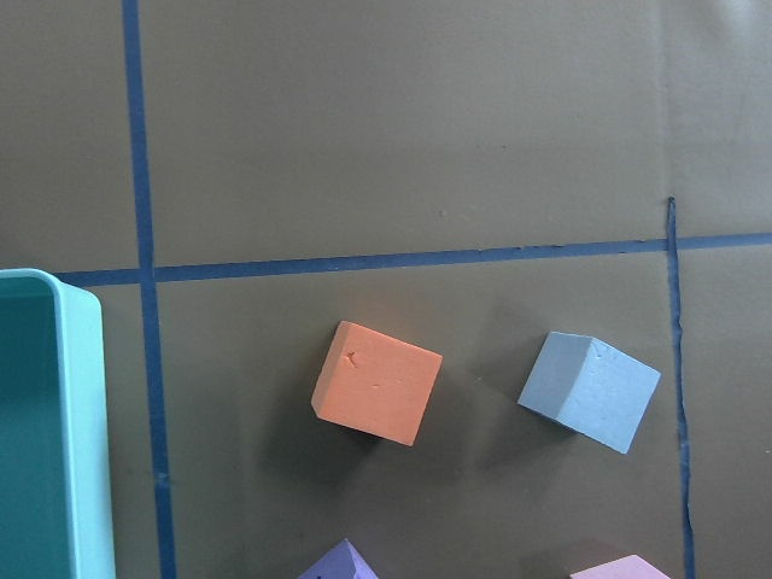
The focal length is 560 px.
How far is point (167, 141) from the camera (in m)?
0.37
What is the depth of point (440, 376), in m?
0.41
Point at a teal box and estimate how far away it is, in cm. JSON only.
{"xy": [54, 481], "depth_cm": 35.4}
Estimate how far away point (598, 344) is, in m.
0.38
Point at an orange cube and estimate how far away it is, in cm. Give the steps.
Location: (376, 379)
Opposite edges: (359, 430), (391, 337)
Span in the image = √((391 - 359)² + (430 - 337)²) = 98 px
Real span ≈ 5.9 cm
Depth = focal length × real span / span in the image = 560 × 5.9 / 98 = 33.7 cm
